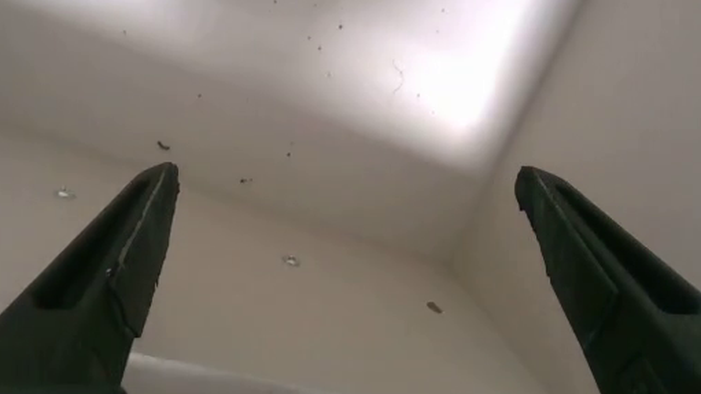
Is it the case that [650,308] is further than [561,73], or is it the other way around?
[561,73]

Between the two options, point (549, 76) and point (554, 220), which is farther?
point (549, 76)

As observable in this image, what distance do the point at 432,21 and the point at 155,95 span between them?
5.75 inches

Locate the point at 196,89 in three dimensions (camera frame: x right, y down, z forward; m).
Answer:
(-0.080, -0.055, 0.226)

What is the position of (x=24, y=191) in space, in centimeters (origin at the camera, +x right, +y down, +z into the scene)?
(-13.9, -0.2, 18.0)

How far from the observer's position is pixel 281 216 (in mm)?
264

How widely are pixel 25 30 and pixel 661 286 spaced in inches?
10.27

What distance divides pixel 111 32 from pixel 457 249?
0.229 metres

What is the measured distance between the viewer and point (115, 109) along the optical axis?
0.224m

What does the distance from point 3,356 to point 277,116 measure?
0.186 metres

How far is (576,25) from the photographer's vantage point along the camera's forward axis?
0.225 meters

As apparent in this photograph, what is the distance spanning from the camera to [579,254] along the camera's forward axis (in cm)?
10.0

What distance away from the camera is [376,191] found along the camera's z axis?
266 mm

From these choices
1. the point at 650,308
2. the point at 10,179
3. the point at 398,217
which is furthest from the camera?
the point at 398,217

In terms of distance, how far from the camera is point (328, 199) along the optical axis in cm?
26.3

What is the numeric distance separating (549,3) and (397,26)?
0.249 ft

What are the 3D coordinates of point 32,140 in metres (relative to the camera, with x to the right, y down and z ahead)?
(-0.164, -0.029, 0.218)

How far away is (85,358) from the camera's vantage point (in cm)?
7.2

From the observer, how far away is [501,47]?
0.775 feet

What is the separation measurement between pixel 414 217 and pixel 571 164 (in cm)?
9.3

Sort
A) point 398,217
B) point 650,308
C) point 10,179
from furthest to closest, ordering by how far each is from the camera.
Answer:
1. point 398,217
2. point 10,179
3. point 650,308

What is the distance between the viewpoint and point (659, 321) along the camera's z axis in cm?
8.0
